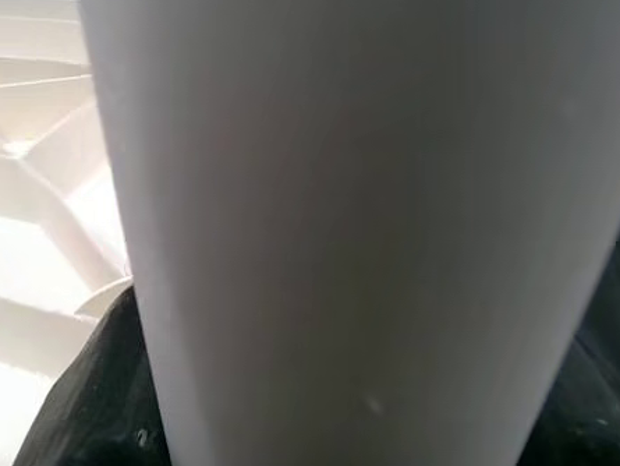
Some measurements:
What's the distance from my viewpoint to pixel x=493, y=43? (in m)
It's about 0.046 m away.

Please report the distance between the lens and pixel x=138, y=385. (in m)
Close to 0.061 m.

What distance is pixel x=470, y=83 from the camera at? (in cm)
Around 4.7 cm.

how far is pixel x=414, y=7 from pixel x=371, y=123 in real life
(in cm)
Around 1.0 cm.

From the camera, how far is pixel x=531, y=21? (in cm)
Approximately 4.5 cm.

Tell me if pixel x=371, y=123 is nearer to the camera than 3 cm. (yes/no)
no

